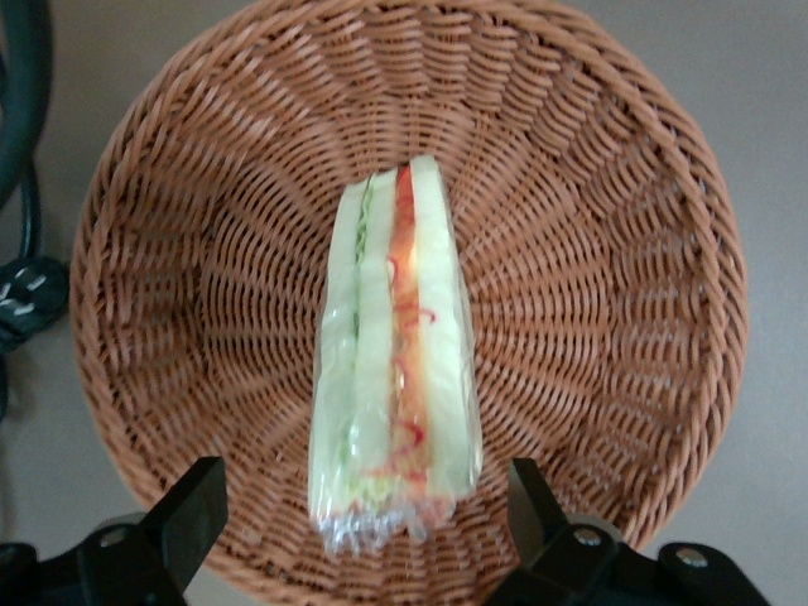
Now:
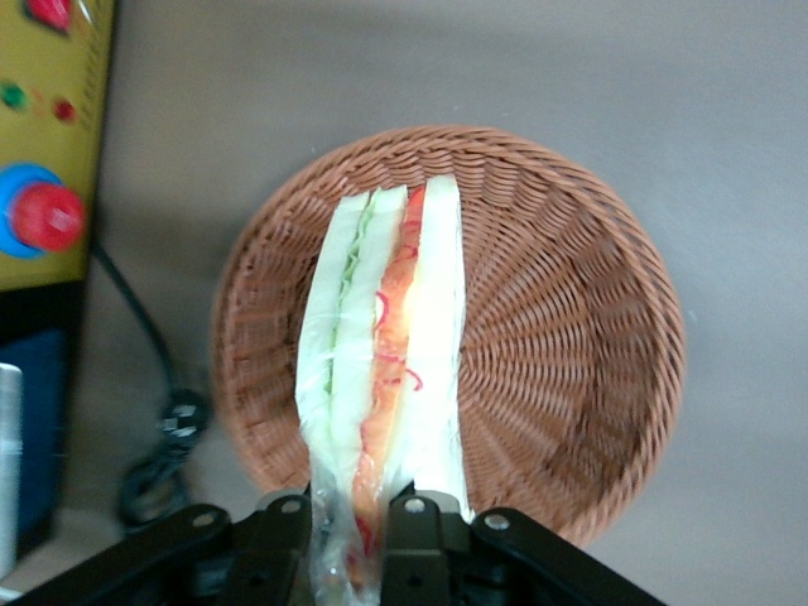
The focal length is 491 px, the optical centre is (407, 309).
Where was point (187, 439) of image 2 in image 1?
[20, 320]
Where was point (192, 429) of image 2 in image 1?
[28, 308]
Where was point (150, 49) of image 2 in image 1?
out of view
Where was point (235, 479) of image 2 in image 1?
[79, 395]
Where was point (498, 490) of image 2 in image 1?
hidden
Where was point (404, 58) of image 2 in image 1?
out of view
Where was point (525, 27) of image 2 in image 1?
out of view
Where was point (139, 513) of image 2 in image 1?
out of view
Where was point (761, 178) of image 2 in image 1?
out of view
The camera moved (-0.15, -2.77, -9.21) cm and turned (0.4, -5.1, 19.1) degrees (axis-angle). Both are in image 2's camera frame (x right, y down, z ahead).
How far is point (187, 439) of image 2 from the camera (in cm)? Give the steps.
In image 1: (20, 320)
Lens distortion: small
Corrected for the turn = (20, 320) rotated by (-0.4, 5.1, -19.1) degrees = (109, 434)
Shift in x = 109 − 187 = -78 px
Pixels from centre = 109 − 407 = -298 px
Depth = (focal length × move right − pixels from centre × move ahead) ÷ shift = (491 × (-0.15) − (-298) × (-9.21)) ÷ (-78) = (-73.65 − 2744.58) ÷ (-78) = -2818.23 ÷ (-78) = 36.1 cm
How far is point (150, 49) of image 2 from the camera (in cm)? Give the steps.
In image 1: out of view, so can't triangulate
Estimated depth ≈ 34.2 cm
